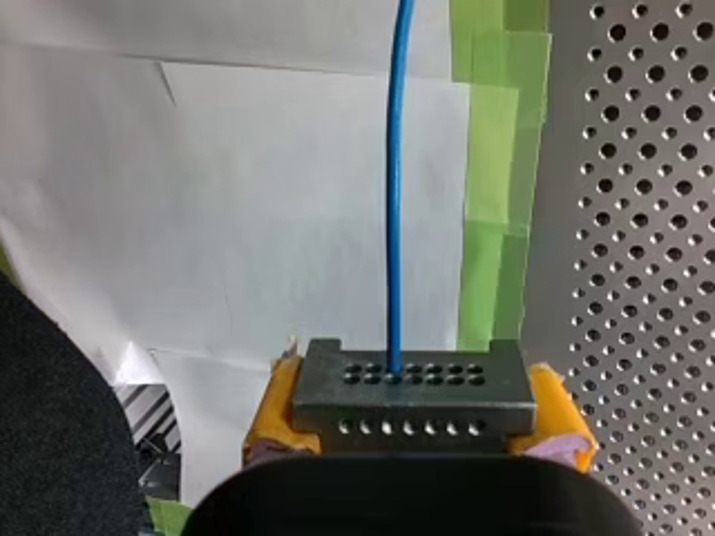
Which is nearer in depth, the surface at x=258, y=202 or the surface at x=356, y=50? The surface at x=356, y=50, by the look of it.
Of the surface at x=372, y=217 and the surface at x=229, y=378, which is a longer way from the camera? The surface at x=229, y=378.
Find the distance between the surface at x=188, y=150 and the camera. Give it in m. Roughly 0.456 m.
